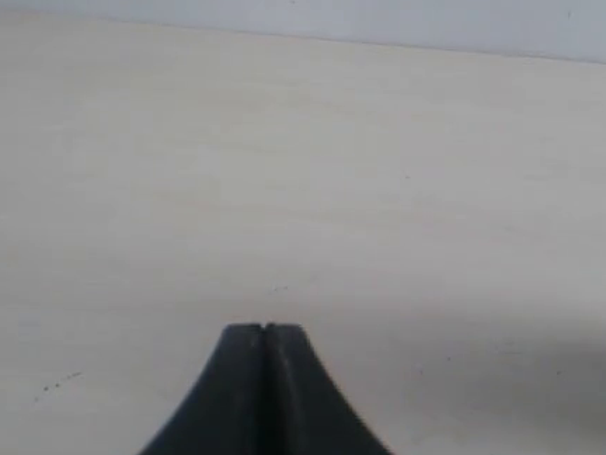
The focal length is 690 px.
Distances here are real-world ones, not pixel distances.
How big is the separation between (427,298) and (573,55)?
375mm

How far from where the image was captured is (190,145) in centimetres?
48.9

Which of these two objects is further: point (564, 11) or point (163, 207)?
point (564, 11)

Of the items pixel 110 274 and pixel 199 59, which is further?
pixel 199 59

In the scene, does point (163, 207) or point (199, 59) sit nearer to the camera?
point (163, 207)

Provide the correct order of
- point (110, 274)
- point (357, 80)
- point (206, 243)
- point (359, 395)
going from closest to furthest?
point (359, 395)
point (110, 274)
point (206, 243)
point (357, 80)

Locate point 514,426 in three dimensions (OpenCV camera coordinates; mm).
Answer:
(95, 89, 326)

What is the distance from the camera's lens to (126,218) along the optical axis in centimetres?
41.8

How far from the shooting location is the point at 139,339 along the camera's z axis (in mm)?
344

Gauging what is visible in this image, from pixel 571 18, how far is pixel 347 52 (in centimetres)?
19.9

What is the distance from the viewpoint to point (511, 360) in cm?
35.8

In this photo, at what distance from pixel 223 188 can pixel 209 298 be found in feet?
0.336

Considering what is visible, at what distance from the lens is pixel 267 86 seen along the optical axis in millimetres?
571

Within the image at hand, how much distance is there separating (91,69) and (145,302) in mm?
284

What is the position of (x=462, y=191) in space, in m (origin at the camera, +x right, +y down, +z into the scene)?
(0.107, -0.024, 0.472)

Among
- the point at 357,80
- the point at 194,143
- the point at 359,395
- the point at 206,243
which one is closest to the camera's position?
the point at 359,395

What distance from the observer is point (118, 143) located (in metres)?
0.483

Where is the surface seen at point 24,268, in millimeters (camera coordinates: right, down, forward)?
(-154, 23, 377)

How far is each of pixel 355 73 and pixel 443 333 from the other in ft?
0.996

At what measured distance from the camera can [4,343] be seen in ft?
1.099

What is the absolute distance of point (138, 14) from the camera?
2.130ft

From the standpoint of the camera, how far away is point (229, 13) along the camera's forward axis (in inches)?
25.26

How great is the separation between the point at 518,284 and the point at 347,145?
165mm
